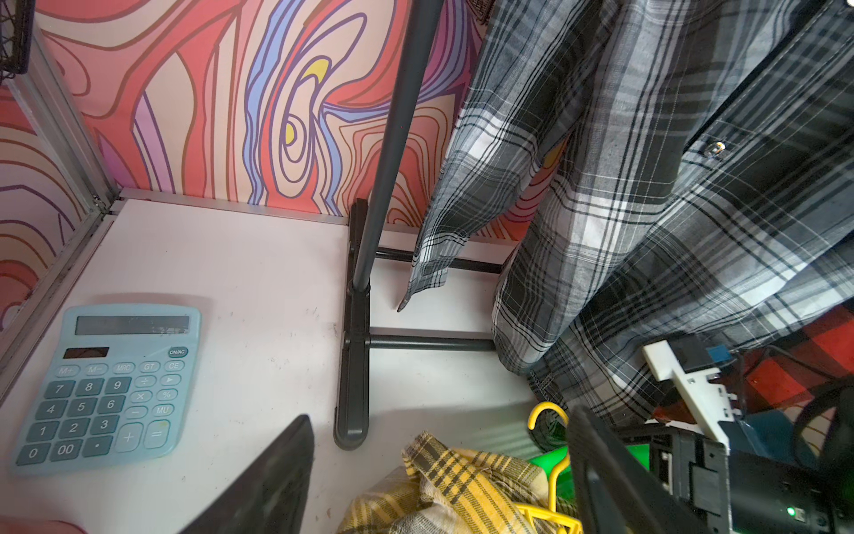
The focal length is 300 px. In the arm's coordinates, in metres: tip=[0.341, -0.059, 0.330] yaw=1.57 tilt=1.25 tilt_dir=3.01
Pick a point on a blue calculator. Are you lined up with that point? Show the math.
Blue calculator: at (106, 389)
Where the gripper would land, going straight down: (323, 525)
Error right in the picture ≈ -0.235 m
Error up in the picture ≈ 0.093 m
Picture right, in the arm's axes = (cos(yaw), sin(yaw)) = (cos(1.57), sin(1.57)) = (0.001, 1.000)
Picture up, in the arm's axes = (-sin(yaw), cos(yaw)) = (-1.000, 0.001)
Move = error right × picture right + error up × picture up = -0.235 × (0.001, 1.000) + 0.093 × (-1.000, 0.001) = (-0.093, -0.235) m
New position = tip + move = (0.341, -0.059) + (-0.093, -0.235) = (0.248, -0.294) m
Length of the move = √((-0.093)² + (-0.235)²) = 0.253 m
Lined up (within 0.02 m)? 0.253 ≥ 0.02, so no
